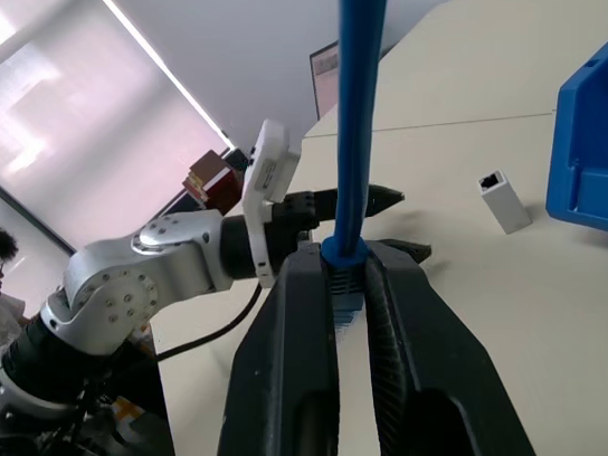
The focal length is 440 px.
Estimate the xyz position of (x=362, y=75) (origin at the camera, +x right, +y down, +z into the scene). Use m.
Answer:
(0.008, -0.022, 0.063)

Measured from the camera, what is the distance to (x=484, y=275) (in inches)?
10.70

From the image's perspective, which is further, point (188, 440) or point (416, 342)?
point (188, 440)

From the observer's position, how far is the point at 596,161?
0.210m

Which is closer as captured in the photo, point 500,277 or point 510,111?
point 500,277

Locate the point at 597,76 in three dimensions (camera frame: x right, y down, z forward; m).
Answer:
(0.137, -0.071, 0.205)

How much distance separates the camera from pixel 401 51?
2.452ft

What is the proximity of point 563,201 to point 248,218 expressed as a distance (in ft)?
0.581

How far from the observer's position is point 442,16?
75.4 cm

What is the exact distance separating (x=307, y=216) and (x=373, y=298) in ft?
0.702

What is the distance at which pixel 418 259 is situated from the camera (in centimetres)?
30.7

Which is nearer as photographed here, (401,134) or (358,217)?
(358,217)

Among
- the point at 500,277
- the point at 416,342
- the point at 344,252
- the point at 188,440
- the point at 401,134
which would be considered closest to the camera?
the point at 416,342

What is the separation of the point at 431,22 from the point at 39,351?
76.0 cm

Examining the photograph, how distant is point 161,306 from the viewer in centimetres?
30.4

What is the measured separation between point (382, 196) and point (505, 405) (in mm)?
282

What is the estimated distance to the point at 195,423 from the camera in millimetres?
346

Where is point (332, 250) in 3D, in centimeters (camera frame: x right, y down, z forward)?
(0.6, 0.5, 9.3)

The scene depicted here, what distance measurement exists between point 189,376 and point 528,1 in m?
0.588

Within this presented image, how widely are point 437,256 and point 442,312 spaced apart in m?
0.251

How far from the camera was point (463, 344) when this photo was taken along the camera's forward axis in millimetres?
66

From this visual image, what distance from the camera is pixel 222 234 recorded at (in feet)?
0.994

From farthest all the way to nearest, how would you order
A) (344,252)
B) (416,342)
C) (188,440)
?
(188,440) → (344,252) → (416,342)
